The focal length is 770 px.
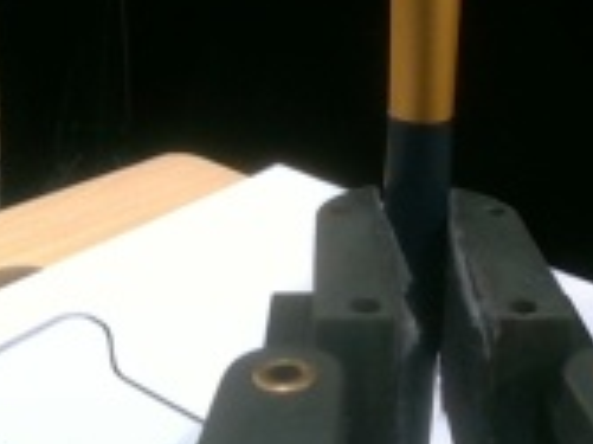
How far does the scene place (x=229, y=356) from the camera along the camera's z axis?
1.322 feet

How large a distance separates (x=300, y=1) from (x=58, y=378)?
1121 mm

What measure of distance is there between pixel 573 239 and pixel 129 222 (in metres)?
0.78

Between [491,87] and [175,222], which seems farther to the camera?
[491,87]

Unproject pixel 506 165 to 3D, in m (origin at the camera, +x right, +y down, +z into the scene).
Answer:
(0.318, -0.086, 1.150)

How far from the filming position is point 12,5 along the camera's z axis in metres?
1.29

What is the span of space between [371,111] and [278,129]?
190 mm

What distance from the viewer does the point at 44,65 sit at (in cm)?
139.3

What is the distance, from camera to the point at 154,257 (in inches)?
19.00

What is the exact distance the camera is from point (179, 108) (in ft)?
4.87

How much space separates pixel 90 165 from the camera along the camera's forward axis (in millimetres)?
1554

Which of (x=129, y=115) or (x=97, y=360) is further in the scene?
(x=129, y=115)

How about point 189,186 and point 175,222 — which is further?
point 189,186

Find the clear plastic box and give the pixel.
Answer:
(26, 403)

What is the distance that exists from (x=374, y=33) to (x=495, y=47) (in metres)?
0.20

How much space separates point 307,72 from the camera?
1.31 m

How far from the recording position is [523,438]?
7.6cm

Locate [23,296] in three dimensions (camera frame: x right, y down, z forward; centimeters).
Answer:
(-14.6, 4.0, 42.2)
